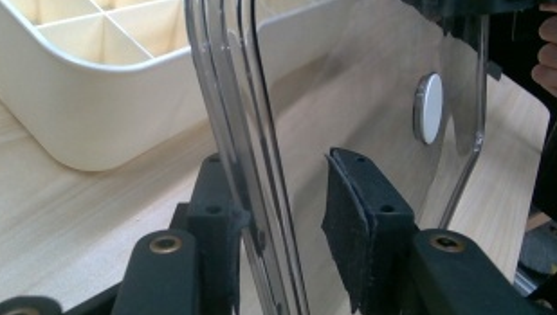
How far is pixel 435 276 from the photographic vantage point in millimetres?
64

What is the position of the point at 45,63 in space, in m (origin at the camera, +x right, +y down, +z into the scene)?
(-0.089, -0.036, 0.142)

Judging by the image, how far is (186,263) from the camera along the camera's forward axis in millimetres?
65

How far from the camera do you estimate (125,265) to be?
0.575ft

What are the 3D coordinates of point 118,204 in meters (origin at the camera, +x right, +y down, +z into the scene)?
(-0.082, 0.024, 0.192)

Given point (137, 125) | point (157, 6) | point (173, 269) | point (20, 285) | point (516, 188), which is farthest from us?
point (516, 188)

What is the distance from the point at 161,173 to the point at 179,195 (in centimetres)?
1.6

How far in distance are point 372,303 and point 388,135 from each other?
0.149 meters

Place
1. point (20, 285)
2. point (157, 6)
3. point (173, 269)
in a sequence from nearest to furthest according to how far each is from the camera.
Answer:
point (173, 269) → point (20, 285) → point (157, 6)

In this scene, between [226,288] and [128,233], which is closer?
[226,288]

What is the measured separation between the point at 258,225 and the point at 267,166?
13 mm

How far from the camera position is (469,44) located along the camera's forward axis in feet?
1.069

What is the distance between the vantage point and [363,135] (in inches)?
7.85

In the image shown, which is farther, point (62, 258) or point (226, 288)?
point (62, 258)

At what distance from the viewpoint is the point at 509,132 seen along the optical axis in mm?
440

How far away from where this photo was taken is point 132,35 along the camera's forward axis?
226 millimetres

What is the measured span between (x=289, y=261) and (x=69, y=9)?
210 millimetres

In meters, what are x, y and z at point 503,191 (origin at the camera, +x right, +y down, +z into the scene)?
(0.195, 0.030, 0.355)

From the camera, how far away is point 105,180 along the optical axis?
0.645 feet

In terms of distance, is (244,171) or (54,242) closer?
(244,171)

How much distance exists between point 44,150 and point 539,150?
1.550 ft

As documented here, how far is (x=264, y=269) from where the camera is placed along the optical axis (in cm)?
8.9

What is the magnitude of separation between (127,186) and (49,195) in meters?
0.037
